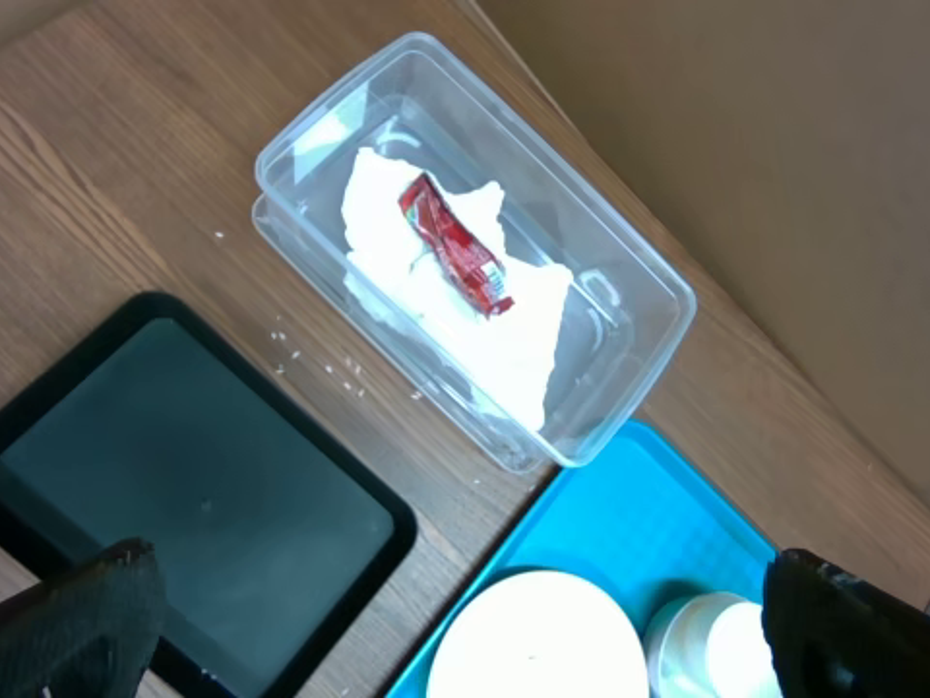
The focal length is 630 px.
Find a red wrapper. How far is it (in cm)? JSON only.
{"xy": [471, 264], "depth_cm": 52.9}
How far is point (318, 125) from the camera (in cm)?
45.6
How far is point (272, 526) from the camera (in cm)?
47.1
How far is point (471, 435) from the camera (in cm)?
53.7
